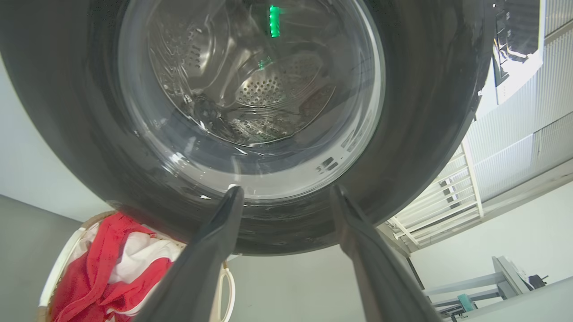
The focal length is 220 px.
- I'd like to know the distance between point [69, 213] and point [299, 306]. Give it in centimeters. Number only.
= 81.0
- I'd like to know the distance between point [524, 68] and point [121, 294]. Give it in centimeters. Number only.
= 74.9
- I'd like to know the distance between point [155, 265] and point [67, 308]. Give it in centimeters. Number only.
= 12.9
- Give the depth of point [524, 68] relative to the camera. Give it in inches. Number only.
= 13.0
